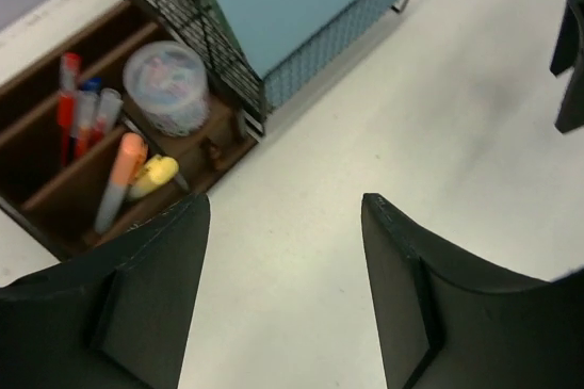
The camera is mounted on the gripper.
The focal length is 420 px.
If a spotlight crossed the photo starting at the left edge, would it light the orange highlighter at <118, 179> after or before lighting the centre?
Before
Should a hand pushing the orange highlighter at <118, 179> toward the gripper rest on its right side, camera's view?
No
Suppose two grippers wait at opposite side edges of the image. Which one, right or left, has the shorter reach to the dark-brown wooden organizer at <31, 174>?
Left
